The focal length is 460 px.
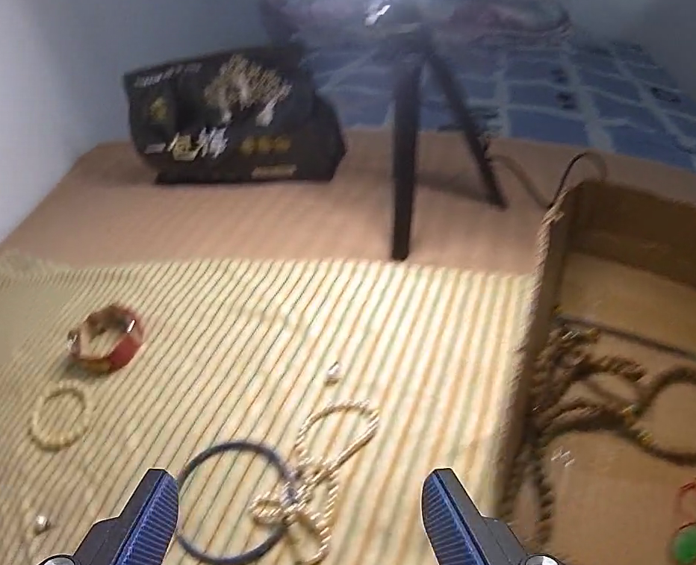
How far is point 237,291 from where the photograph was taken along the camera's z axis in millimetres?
341

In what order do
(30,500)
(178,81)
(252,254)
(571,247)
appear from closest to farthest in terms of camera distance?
(30,500)
(571,247)
(252,254)
(178,81)

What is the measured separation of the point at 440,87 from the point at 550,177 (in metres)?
0.164

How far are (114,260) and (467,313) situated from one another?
33.2 centimetres

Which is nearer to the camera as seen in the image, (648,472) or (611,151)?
(648,472)

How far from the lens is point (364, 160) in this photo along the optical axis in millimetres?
495

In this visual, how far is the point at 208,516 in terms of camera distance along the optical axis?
0.678 feet

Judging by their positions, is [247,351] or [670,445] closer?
[670,445]

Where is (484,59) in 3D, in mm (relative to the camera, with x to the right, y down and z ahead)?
(286, -468, 844)

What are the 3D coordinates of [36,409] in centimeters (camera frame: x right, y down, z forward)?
(-23.2, 8.8, 27.6)

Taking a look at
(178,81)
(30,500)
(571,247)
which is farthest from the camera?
(178,81)

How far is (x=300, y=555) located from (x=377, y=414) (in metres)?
0.088

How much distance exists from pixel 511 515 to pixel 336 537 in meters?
0.084

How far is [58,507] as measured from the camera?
0.214m

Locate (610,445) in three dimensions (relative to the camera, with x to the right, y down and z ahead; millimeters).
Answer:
(140, 78, 202)

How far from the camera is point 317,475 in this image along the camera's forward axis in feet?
0.719

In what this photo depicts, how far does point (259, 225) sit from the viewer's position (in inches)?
16.42

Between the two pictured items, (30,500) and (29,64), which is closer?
(30,500)

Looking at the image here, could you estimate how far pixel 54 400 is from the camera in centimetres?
28.2

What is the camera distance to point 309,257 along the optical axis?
1.203 ft

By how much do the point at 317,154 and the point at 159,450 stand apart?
313mm

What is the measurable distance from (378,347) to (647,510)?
185mm

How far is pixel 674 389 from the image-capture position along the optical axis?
220mm
